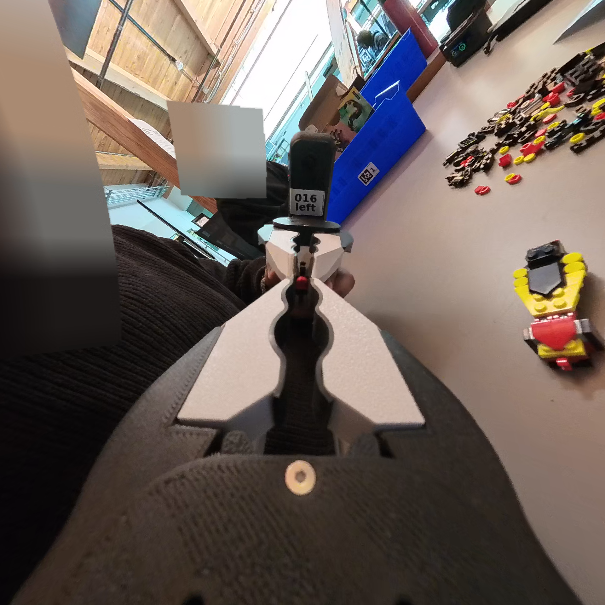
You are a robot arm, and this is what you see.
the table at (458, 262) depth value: 23.5 centimeters
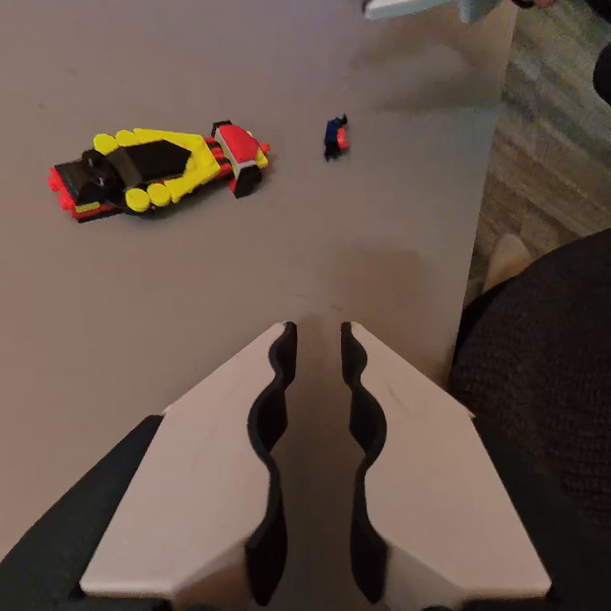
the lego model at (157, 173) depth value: 18.0 centimeters
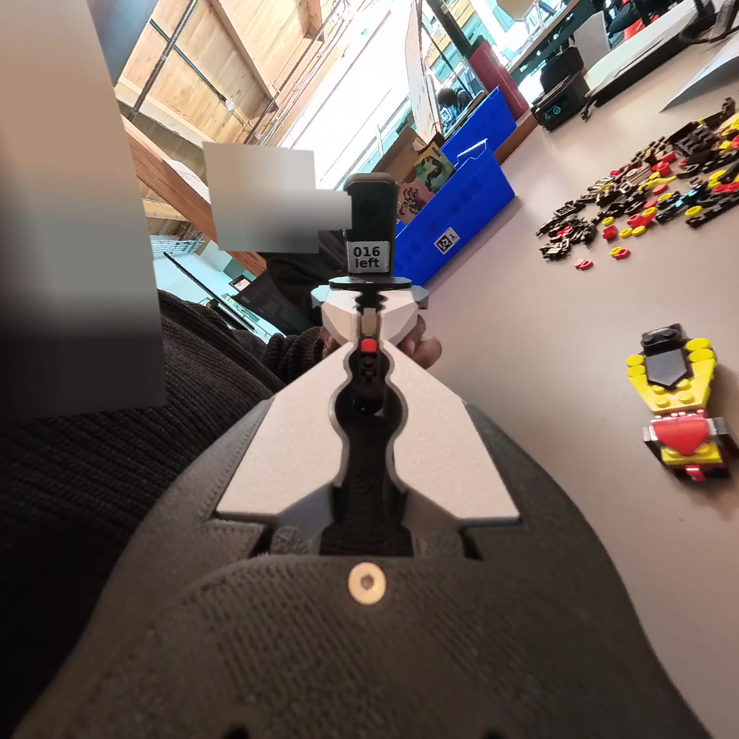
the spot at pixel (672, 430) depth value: 12.8 centimeters
